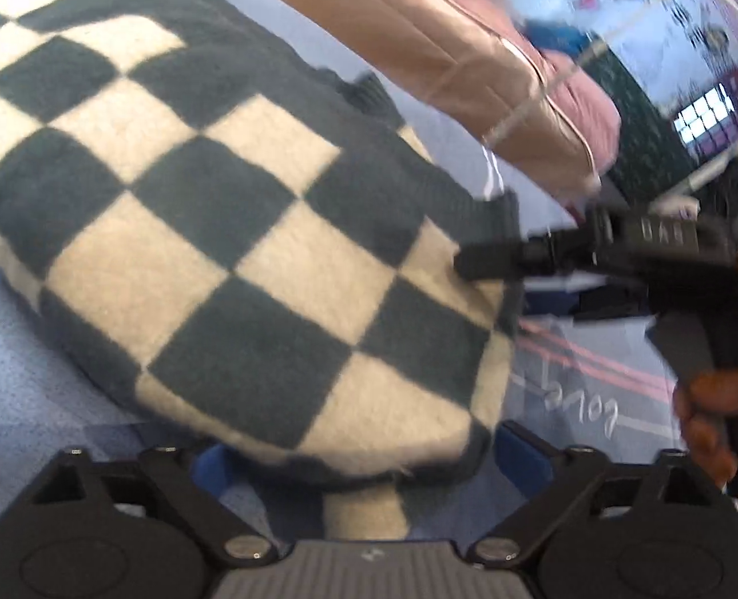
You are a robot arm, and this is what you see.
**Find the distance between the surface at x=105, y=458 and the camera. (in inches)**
around 4.0 in

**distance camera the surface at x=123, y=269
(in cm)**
around 10.4 cm

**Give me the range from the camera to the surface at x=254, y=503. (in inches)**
around 4.8 in

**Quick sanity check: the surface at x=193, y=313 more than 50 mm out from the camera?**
yes

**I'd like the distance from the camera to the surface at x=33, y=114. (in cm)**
around 10.0 cm

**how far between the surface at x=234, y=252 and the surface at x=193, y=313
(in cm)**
around 2.4 cm

